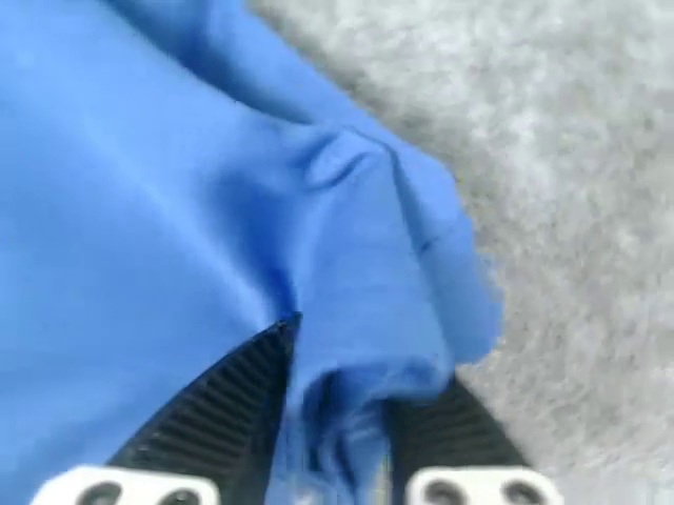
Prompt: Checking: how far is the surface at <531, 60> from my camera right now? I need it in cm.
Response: The camera is 11.4 cm from the surface at <531, 60>.

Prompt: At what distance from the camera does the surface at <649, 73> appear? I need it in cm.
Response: 11.7 cm.

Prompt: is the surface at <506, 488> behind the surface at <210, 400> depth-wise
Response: no

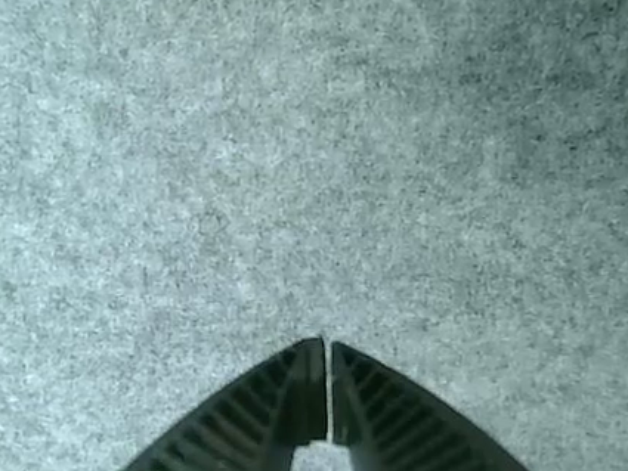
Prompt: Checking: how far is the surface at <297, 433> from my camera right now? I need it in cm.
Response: The camera is 12.1 cm from the surface at <297, 433>.

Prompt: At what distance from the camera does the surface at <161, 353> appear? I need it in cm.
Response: 23.5 cm.

